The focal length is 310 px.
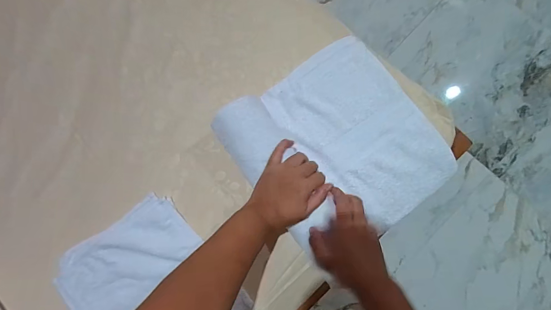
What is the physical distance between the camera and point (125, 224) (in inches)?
21.27

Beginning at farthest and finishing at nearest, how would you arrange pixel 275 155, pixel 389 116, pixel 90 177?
pixel 90 177
pixel 389 116
pixel 275 155

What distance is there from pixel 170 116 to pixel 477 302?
102.1cm

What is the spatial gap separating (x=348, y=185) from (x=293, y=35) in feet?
0.95

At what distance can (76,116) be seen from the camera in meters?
0.58

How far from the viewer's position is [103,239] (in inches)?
21.34

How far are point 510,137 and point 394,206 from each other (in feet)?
2.30

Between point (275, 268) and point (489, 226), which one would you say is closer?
point (275, 268)

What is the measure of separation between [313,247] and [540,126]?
3.119 ft

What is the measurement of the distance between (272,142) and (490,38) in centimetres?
95.0

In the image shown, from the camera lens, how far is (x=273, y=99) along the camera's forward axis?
1.737ft

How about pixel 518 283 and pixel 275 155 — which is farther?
pixel 518 283

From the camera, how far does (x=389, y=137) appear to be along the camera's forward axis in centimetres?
52.2

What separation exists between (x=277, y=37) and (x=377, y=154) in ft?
0.91

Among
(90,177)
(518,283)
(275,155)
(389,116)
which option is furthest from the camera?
(518,283)

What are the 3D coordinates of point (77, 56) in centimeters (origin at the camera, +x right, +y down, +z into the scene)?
(-38.2, -19.1, 59.5)

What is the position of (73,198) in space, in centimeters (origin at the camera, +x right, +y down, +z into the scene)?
(-38.2, 8.2, 58.2)

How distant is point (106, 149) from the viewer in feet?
1.92

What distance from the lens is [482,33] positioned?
3.324 ft

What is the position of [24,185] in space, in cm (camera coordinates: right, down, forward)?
(-48.9, 6.0, 60.1)

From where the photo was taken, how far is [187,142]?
22.28 inches

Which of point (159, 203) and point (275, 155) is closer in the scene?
point (275, 155)

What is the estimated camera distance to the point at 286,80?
0.54m
